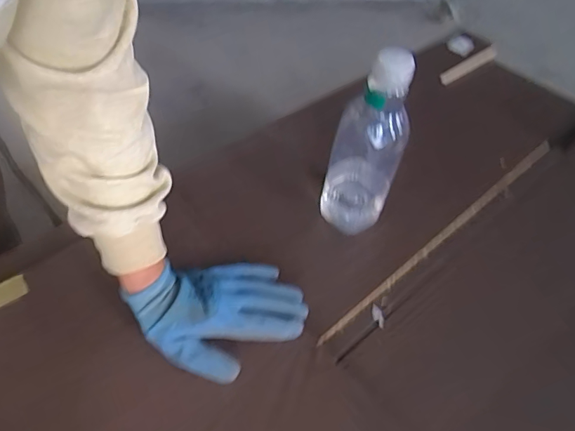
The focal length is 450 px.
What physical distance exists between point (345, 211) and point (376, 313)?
0.480 ft

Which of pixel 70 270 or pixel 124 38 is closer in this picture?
pixel 124 38

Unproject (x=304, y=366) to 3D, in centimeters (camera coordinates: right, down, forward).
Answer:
(1.8, 16.1, 47.7)

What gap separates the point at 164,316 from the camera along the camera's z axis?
1.477ft

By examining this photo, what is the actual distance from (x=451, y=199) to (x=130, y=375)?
726 millimetres

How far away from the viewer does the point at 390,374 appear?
0.49 metres

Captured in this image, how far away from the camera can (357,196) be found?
61.1 centimetres

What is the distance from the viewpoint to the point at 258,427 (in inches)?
17.59

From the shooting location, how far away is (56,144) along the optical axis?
0.39 metres

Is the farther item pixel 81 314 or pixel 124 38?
pixel 81 314

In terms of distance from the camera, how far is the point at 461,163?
3.040 ft

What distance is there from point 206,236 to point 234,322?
6.15 inches

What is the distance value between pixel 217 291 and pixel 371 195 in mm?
262

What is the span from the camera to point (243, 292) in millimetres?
493

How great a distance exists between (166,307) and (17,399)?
170 millimetres

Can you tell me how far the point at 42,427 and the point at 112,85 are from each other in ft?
1.10

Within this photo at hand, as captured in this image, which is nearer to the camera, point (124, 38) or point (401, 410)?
point (124, 38)

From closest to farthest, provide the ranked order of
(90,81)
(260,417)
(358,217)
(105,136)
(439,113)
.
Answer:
(90,81) < (105,136) < (260,417) < (358,217) < (439,113)

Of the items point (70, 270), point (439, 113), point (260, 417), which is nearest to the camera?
point (260, 417)

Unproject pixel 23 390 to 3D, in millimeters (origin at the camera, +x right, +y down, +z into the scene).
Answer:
(-265, 176, 447)

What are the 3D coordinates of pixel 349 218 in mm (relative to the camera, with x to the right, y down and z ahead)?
(85, 4, 614)

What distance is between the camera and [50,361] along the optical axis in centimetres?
46.7

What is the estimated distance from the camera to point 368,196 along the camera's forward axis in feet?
2.03
